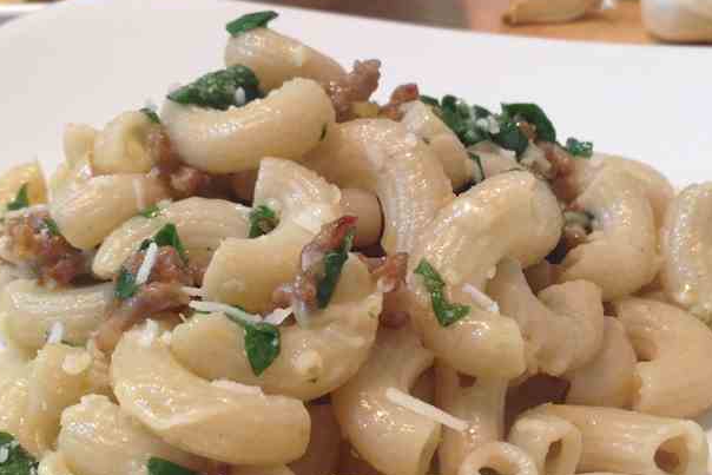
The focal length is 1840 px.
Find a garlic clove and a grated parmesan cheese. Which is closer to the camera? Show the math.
Garlic clove: at (560, 0), depth ≈ 52.1 cm
Grated parmesan cheese: at (426, 409), depth ≈ 27.5 cm
Compare the depths: 27.5 < 52.1
Closer to the camera: grated parmesan cheese
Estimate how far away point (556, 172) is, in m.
0.33
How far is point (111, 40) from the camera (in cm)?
41.6
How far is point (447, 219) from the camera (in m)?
0.29
